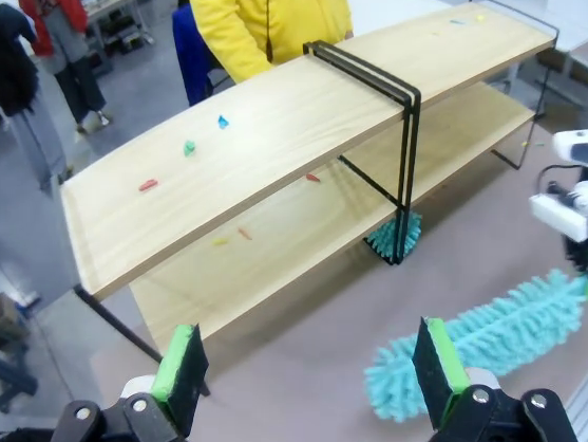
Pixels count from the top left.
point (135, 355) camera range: 63.4 centimetres
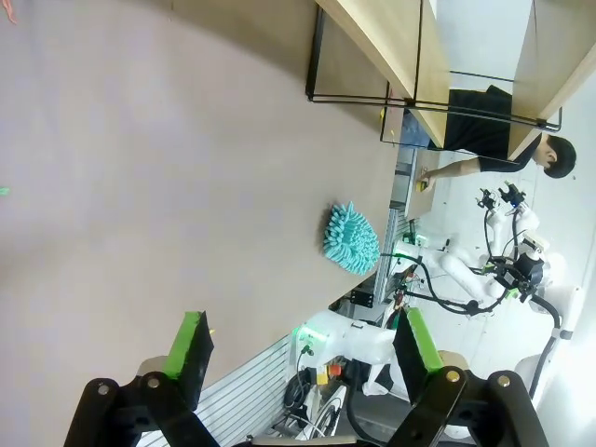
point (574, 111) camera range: 202.5 centimetres
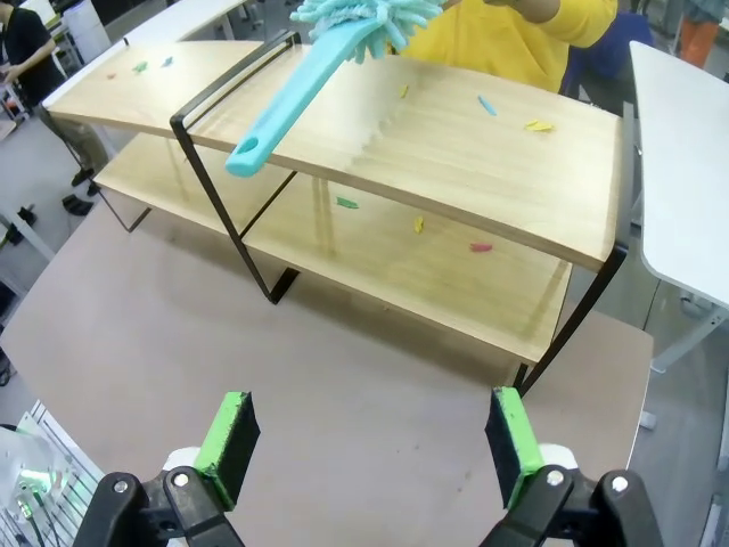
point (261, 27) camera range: 297.6 centimetres
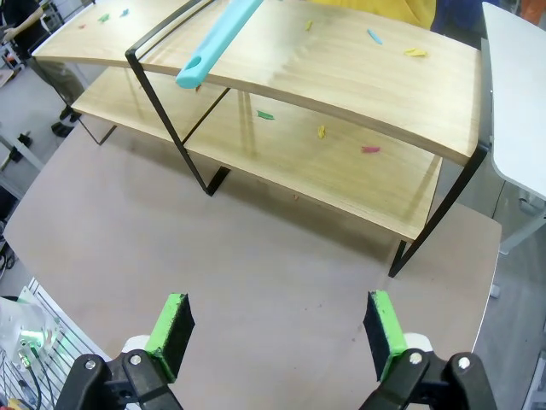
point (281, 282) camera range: 54.0 centimetres
